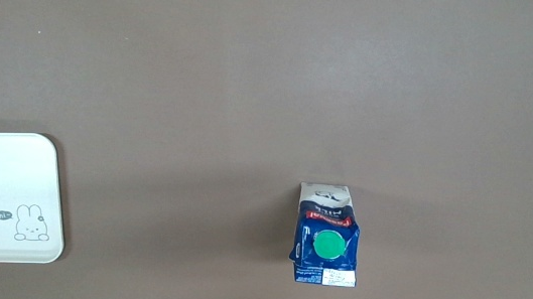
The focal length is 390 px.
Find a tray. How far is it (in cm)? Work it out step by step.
Location: (6, 196)
Opposite edges: (12, 133), (12, 262)
Apparent span = 262 - 133 = 129 px
True span ≈ 22.1 cm
Distance from the camera = focal length * true span / apparent span = 390 * 22.1 / 129 = 66.8 cm
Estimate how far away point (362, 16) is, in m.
0.582
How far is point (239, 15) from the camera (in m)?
0.587
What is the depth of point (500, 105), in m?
0.598
